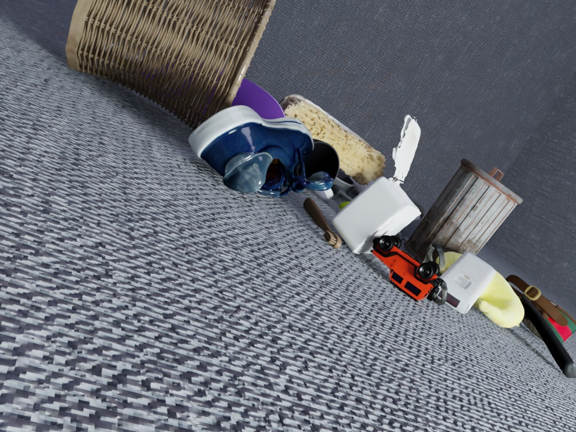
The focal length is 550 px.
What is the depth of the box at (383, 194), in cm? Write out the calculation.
Edge pixels: (420, 128), (342, 239)
True size parallel to the image plane: about 17.8 cm
Apparent size = sqrt((420 - 342)^2 + (239 - 128)^2) = 136 px
Distance = focal length * true size / apparent size = 550 * 17.8 / 136 = 72.0 cm
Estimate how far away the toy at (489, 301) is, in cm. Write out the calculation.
Edge pixels: (445, 251), (519, 325)
True size parallel to the image plane: about 16.9 cm
Apparent size = sqrt((519 - 445)^2 + (325 - 251)^2) = 105 px
Distance = focal length * true size / apparent size = 550 * 16.9 / 105 = 88.5 cm
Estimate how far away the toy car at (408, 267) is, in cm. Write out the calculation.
Edge pixels: (372, 244), (447, 296)
True size parallel to the image plane: about 11.1 cm
Apparent size = sqrt((447 - 372)^2 + (296 - 244)^2) = 91 px
Distance = focal length * true size / apparent size = 550 * 11.1 / 91 = 67.1 cm
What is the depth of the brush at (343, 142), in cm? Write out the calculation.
Edge pixels: (283, 98), (381, 176)
True size parallel to the image plane: about 25.0 cm
Apparent size = sqrt((381 - 283)^2 + (176 - 98)^2) = 125 px
Distance = focal length * true size / apparent size = 550 * 25.0 / 125 = 110.0 cm
